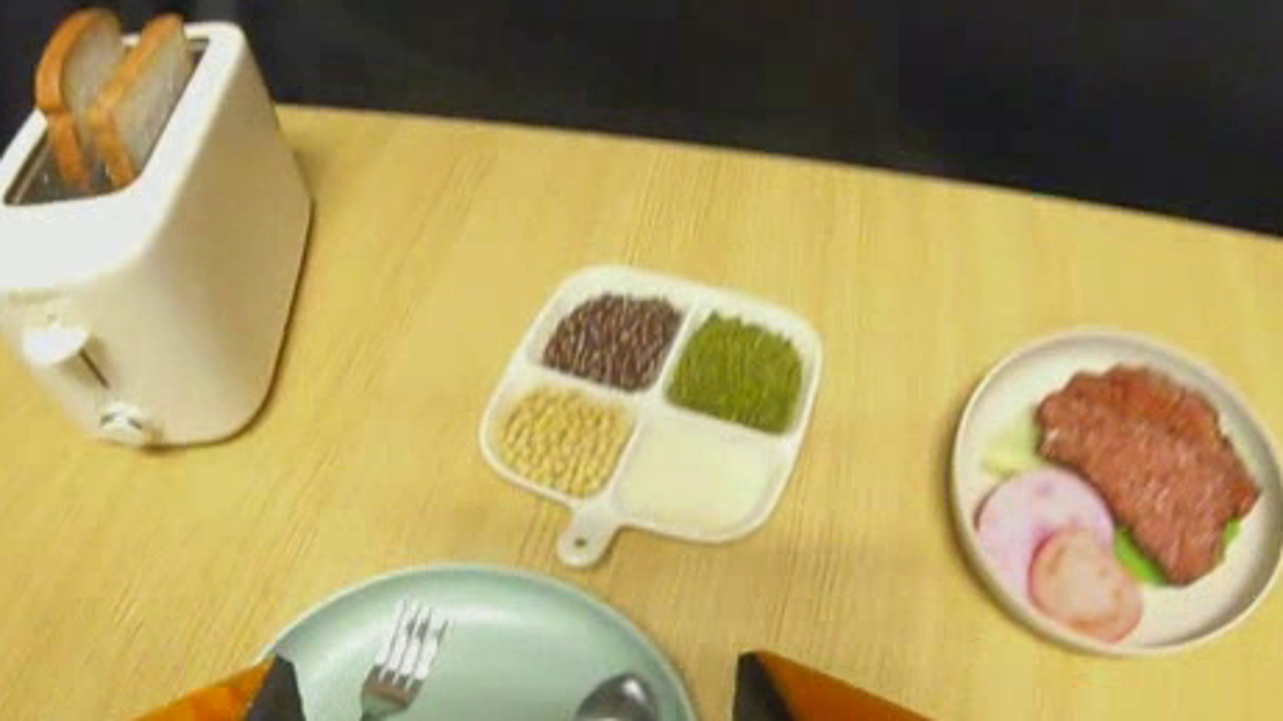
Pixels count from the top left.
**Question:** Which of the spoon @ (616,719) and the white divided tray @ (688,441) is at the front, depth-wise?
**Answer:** The spoon

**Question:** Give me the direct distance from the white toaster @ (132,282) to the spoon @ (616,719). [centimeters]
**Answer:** Roughly 29.9 centimeters

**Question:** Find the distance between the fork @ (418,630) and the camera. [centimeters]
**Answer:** Roughly 39.5 centimeters

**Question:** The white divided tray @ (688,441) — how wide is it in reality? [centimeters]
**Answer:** Roughly 16.7 centimeters

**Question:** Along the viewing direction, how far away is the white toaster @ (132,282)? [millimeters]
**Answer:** Roughly 380 millimeters

